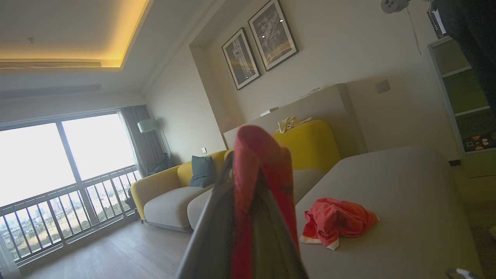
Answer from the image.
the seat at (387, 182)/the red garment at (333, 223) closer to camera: red garment
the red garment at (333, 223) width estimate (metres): 0.128
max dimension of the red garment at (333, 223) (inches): 7.1
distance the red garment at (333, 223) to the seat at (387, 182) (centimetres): 36.6
